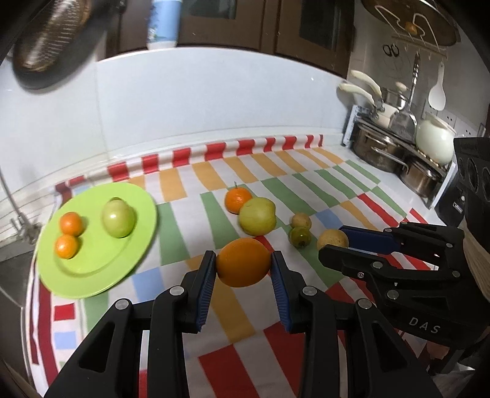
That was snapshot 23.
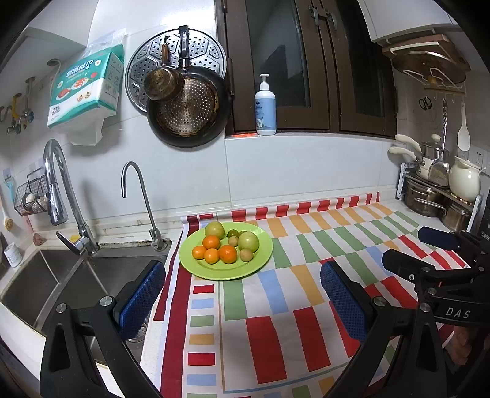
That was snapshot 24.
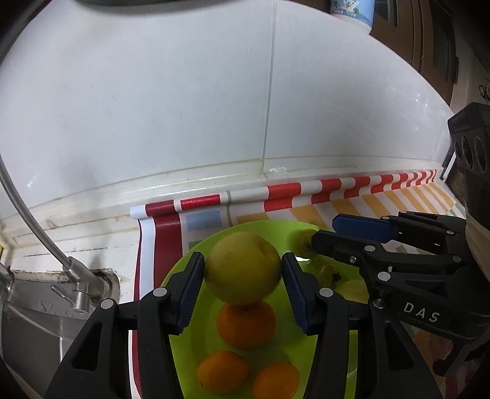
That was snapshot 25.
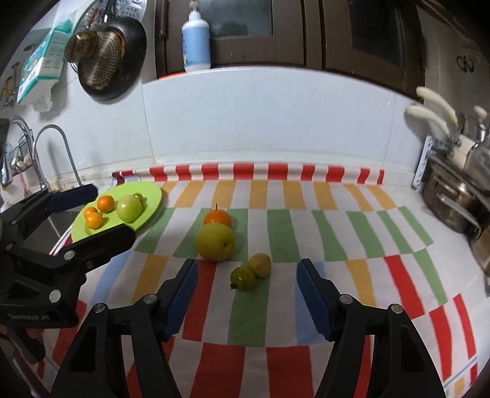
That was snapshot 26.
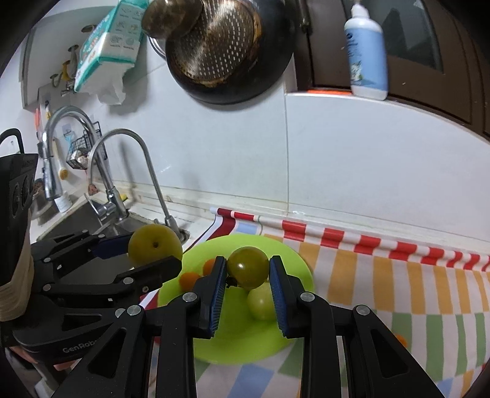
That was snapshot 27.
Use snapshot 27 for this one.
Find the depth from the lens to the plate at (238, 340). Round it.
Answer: ~18cm
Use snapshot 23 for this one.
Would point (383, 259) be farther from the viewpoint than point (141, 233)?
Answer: no
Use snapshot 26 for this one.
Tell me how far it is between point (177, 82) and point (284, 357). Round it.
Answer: ~48cm
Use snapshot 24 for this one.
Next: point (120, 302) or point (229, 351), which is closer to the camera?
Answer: point (120, 302)
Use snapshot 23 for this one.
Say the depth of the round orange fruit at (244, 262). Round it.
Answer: ~11cm
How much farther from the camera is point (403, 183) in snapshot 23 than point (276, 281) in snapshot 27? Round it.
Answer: 36cm
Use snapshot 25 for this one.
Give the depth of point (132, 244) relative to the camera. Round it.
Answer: ~19cm
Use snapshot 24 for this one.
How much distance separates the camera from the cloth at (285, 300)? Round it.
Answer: ~29cm
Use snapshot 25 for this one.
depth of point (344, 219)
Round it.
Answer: ~14cm
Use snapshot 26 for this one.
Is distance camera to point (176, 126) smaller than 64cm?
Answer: yes
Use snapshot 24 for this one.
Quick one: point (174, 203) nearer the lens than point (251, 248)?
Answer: no
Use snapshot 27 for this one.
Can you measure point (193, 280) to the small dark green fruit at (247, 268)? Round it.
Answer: ~16cm
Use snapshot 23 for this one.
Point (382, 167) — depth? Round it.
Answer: ~48cm
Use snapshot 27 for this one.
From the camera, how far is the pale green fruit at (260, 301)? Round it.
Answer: ~20cm
